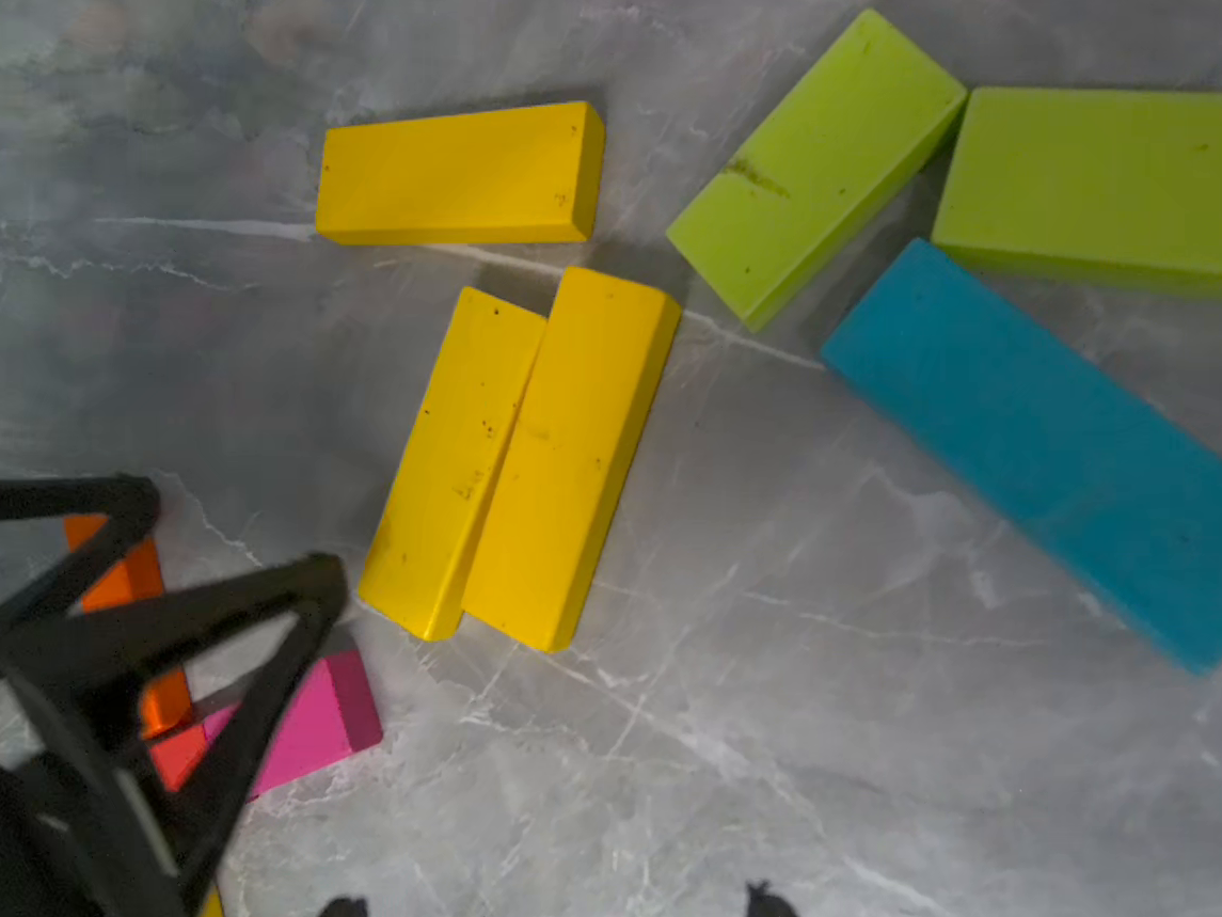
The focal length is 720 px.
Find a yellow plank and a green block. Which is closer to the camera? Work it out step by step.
Yellow plank: at (419, 559), depth ≈ 20.3 cm
Green block: at (860, 124), depth ≈ 15.5 cm
Comparison: 15.5 < 20.3
Closer to the camera: green block
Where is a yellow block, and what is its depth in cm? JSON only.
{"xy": [476, 177], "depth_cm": 19.8}
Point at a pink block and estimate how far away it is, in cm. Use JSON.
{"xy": [334, 720], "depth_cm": 21.7}
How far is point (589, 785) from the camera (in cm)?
19.4
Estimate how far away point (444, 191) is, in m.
0.203
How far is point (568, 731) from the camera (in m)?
0.197
